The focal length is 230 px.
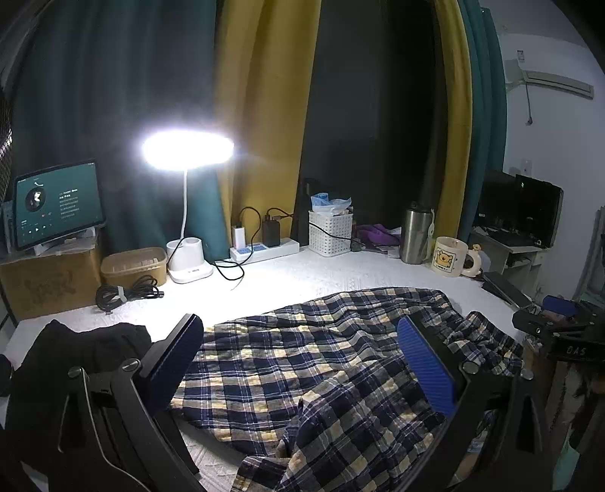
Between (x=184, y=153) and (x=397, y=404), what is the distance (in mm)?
493

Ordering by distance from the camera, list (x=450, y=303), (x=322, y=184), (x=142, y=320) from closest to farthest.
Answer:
(x=142, y=320) < (x=450, y=303) < (x=322, y=184)

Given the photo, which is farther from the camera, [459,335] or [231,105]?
[231,105]

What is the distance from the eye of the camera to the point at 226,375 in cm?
25.8

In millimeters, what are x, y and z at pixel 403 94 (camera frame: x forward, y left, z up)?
(707, -410, 621)

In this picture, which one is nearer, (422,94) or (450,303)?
(450,303)

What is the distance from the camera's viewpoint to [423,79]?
0.702 meters

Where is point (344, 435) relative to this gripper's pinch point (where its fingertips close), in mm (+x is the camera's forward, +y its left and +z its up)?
(20, -38, -123)

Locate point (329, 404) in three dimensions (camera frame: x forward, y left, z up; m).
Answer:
(0.170, -0.025, -0.135)

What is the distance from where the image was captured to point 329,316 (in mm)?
387

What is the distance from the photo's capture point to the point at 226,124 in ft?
1.375

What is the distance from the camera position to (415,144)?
2.658ft

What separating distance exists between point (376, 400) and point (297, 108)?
0.609 m

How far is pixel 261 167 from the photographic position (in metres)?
0.566

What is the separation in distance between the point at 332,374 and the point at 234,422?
0.139 metres

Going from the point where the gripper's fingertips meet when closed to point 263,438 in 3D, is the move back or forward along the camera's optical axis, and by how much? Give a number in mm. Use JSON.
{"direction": "forward", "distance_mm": 49}

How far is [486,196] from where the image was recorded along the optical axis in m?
1.087

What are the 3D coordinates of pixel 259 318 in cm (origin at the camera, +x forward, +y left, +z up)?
(34.0, 6.2, -10.4)

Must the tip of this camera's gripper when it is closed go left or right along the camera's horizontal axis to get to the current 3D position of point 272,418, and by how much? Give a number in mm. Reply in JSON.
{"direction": "left", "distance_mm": 31}

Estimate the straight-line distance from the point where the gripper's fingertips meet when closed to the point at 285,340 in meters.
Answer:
0.218

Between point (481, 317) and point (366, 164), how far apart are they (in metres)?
0.631

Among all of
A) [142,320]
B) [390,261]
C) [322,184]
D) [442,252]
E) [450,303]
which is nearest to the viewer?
[142,320]

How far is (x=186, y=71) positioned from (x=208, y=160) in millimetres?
214

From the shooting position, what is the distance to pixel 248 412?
8.21 inches

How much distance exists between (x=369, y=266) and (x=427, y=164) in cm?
58.4

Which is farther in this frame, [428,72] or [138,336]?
[428,72]

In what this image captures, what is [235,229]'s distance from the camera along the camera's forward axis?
1.972ft
